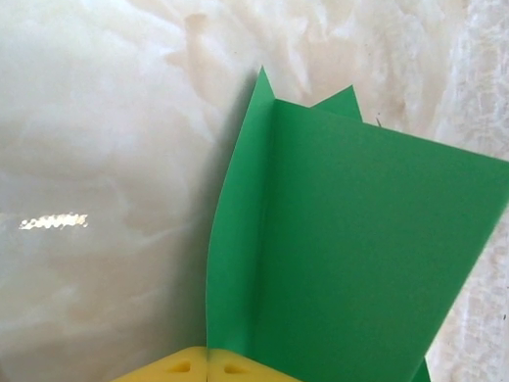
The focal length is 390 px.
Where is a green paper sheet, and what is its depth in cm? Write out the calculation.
Position in the image: (353, 226)
Edges: (215, 216), (454, 298)
Size in pixels = sqrt((454 - 215)^2 + (298 - 216)^2) = 253 px
True size: about 5.9 cm
Distance = focal length * true size / size in pixels = 390 * 5.9 / 253 = 9.1 cm
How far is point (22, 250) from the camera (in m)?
0.077
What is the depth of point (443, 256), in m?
0.076
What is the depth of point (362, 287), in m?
0.087
